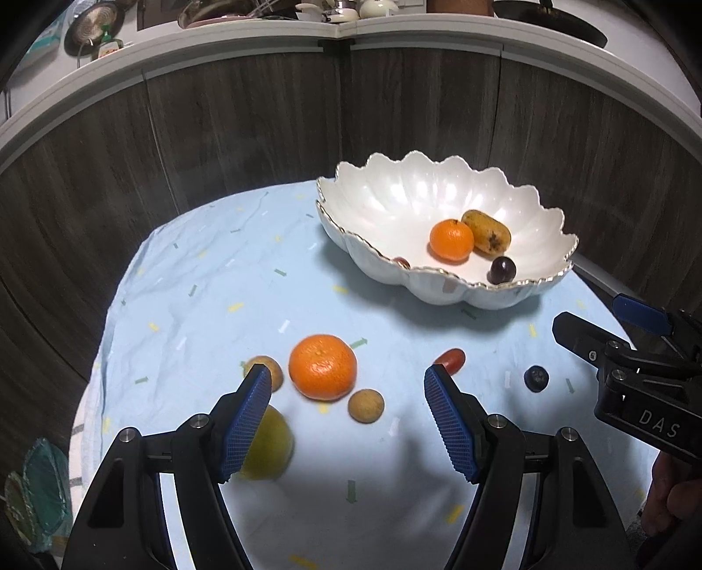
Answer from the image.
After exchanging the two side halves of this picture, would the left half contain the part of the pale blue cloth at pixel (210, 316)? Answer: No.
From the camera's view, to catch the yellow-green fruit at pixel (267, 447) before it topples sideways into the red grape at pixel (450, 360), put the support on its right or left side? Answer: Right.
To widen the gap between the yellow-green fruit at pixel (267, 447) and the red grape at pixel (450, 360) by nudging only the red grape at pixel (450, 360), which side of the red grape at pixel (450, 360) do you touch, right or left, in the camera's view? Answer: Left.
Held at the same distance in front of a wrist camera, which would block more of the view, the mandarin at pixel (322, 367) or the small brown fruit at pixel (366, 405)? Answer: The mandarin.
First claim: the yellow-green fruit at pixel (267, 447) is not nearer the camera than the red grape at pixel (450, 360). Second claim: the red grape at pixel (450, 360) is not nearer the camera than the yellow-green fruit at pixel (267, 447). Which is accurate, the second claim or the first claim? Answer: The second claim.
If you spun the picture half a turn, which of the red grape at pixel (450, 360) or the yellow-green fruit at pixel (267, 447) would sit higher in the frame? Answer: The yellow-green fruit.
